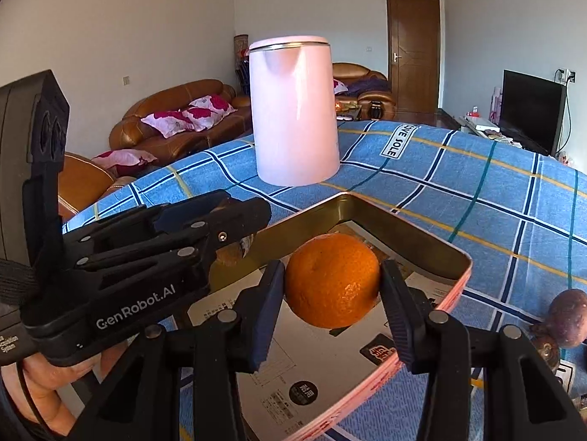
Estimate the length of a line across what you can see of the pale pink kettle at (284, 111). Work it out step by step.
Physical span ≈ 12.2 cm
Edge pixels: (252, 114), (335, 107)
Span in the image = √((335 - 252)² + (114 - 107)²) = 83 px
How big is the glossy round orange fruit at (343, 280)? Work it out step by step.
Physical span ≈ 4.1 cm
Edge pixels: (285, 280), (378, 280)
Span in the image = 378 - 285 = 93 px
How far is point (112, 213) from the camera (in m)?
0.29
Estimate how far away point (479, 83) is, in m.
2.40
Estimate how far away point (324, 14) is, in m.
3.37
